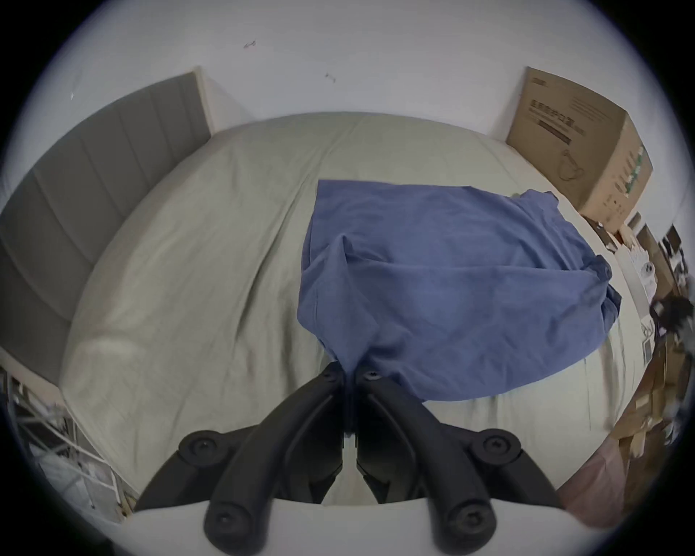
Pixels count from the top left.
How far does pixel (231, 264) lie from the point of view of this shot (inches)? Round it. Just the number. 9
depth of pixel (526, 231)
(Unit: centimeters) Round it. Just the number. 26
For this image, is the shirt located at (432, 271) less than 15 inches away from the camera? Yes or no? yes
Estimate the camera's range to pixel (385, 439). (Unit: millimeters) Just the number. 61
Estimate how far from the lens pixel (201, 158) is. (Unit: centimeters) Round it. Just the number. 48
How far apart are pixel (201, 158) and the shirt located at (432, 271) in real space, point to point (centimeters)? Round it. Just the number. 73
